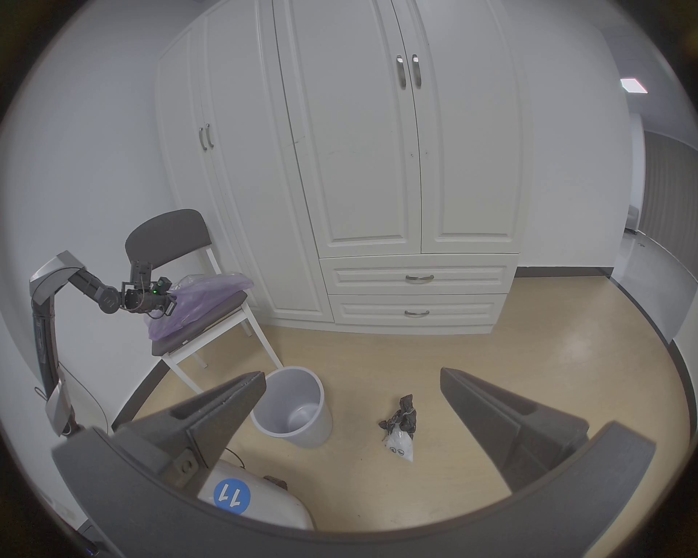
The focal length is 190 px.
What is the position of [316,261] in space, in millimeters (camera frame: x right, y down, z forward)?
(-134, -74, 777)

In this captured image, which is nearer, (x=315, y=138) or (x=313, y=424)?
(x=313, y=424)

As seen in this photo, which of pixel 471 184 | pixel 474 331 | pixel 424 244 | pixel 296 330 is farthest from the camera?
pixel 296 330

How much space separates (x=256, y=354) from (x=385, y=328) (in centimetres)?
70.4

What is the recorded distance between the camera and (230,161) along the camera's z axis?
60.2 cm

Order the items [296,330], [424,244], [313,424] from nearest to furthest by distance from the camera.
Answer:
[313,424]
[424,244]
[296,330]

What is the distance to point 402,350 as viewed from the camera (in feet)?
2.761

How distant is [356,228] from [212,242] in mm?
767

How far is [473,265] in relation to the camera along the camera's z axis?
0.634 meters

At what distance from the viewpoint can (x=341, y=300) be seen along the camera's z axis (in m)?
0.863

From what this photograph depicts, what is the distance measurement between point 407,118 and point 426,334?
89.1cm

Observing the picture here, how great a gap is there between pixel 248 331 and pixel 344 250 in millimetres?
798

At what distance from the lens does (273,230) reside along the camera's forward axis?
73.9 cm

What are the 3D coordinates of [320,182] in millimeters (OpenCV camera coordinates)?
(-98, -334, 601)

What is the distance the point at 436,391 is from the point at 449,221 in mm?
640

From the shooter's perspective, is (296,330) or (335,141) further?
(296,330)

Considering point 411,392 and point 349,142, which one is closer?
point 349,142

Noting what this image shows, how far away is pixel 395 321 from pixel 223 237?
935mm

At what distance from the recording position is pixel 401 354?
0.822 metres

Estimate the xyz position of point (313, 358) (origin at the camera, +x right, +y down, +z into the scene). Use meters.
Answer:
(-0.173, 0.385, 0.873)

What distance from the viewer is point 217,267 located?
0.816 m

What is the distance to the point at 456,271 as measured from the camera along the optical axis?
26.10 inches

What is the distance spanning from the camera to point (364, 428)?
56.1cm
